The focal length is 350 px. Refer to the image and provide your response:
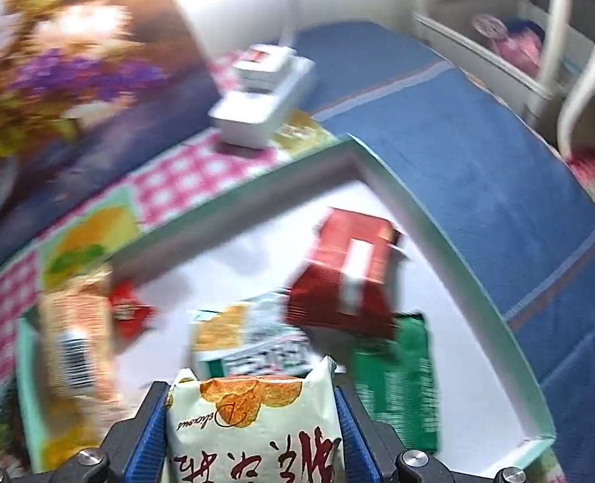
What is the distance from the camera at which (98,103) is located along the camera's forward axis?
0.258 m

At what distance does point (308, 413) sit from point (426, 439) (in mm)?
84

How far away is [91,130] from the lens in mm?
267

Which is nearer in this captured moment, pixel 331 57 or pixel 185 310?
pixel 185 310

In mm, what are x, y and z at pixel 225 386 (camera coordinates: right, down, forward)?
(-21, 44, 99)

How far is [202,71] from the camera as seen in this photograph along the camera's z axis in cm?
28.4

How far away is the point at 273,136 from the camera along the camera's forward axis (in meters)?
0.291

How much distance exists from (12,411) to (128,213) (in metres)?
0.205

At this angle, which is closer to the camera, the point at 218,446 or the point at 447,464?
the point at 218,446

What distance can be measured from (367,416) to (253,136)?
241 mm

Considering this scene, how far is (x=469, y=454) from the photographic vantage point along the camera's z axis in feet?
0.498

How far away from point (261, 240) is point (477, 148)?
196 millimetres

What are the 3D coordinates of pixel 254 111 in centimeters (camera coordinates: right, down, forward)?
(-3.2, -10.8, 27.4)

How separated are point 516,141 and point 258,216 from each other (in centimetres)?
23.8

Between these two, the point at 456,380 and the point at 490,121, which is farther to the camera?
the point at 490,121

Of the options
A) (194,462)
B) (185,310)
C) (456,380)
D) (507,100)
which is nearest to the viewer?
(194,462)

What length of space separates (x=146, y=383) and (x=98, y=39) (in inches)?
10.87

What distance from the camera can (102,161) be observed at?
28.8 cm

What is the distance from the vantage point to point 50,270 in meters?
0.264

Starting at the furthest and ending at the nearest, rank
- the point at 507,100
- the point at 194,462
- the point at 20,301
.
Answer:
1. the point at 507,100
2. the point at 20,301
3. the point at 194,462

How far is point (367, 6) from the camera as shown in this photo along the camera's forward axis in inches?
16.23

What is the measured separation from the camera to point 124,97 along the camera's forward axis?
0.871 ft

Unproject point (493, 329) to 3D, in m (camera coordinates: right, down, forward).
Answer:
(0.110, 0.043, 0.170)
